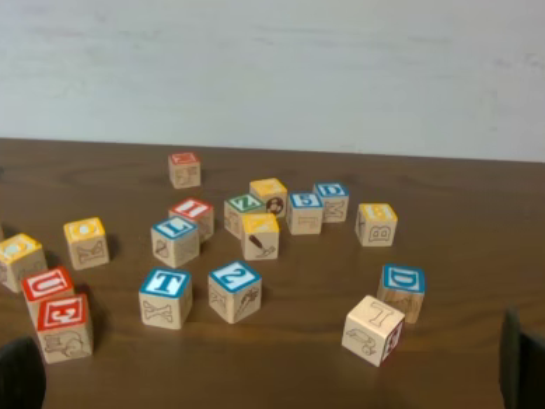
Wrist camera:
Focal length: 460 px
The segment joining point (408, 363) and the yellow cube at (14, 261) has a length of 30 centimeters.
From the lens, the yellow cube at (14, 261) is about 34 centimeters away.
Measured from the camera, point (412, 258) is 42 centimeters away.
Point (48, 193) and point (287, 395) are 35 centimeters apart.
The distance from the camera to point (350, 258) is 42 centimeters.
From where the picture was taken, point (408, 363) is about 31 centimeters away.
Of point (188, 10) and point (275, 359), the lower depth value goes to point (275, 359).
